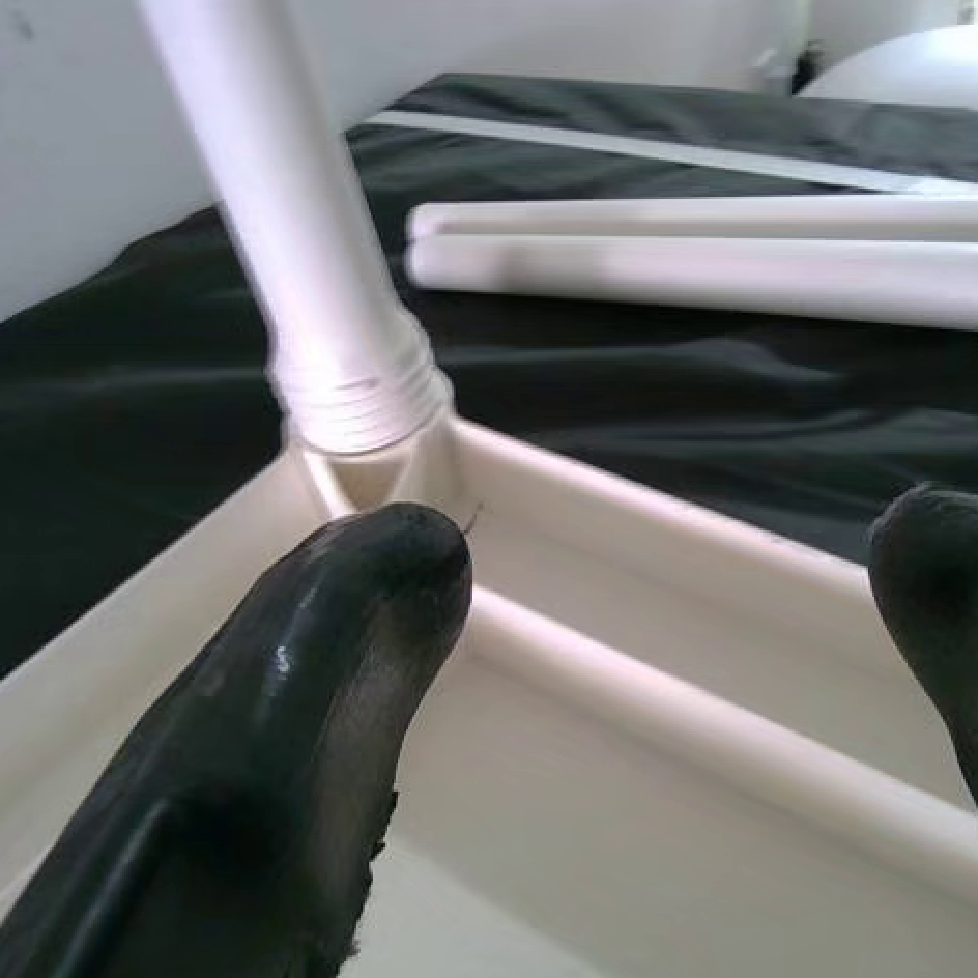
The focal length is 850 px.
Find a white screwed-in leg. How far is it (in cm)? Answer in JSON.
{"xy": [359, 384], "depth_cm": 26.4}
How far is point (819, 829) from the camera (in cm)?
21.4
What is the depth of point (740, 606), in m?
0.26
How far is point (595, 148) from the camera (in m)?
0.58
